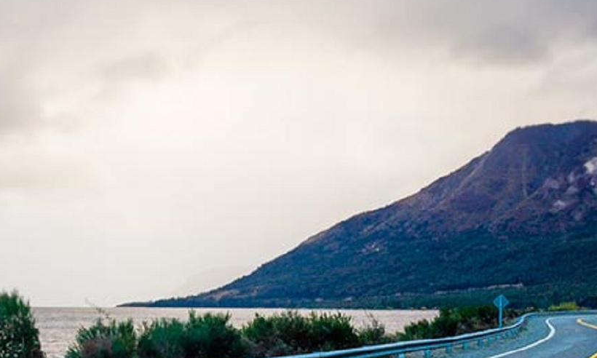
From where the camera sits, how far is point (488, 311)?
48383 mm

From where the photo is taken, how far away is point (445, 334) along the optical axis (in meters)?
35.6

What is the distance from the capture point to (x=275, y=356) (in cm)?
1941

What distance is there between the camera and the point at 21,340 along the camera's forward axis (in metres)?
13.5

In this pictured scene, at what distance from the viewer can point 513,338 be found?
1408 inches

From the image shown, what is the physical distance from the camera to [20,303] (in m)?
14.1

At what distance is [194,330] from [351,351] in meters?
4.10

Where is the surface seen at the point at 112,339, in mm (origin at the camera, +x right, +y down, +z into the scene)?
(-4360, 3769, 14845)

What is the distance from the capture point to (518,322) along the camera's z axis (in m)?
45.4

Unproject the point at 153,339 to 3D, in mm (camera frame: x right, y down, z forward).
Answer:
(-3602, 3997, 15906)

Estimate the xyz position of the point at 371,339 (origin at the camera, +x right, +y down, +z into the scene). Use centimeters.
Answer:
(260, 608, 2544)

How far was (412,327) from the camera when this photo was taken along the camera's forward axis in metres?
36.9

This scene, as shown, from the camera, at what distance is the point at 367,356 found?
60.1 ft
